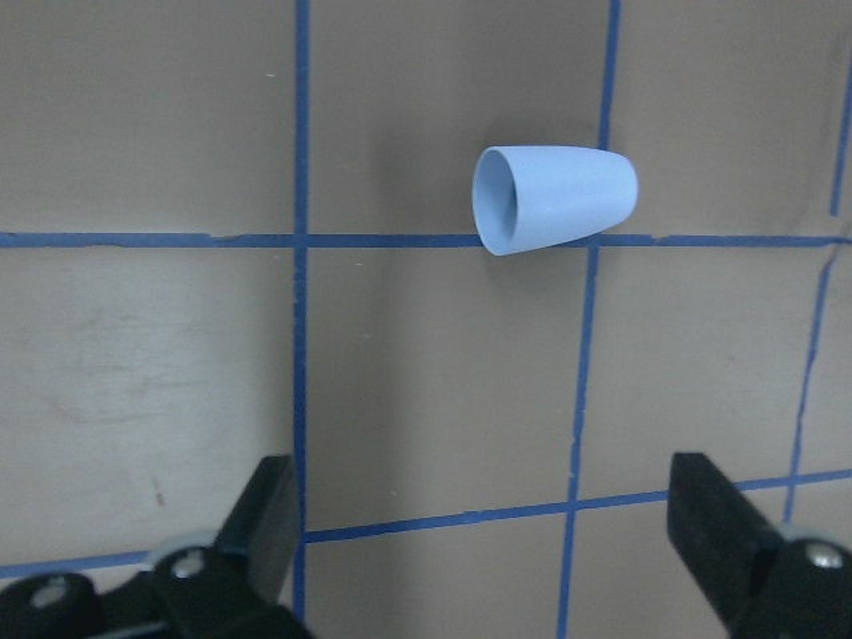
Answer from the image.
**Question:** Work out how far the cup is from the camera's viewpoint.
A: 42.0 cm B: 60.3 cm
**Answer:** A

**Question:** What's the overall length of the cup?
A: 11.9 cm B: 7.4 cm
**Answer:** A

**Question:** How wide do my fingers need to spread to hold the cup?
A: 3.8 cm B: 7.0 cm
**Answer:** B

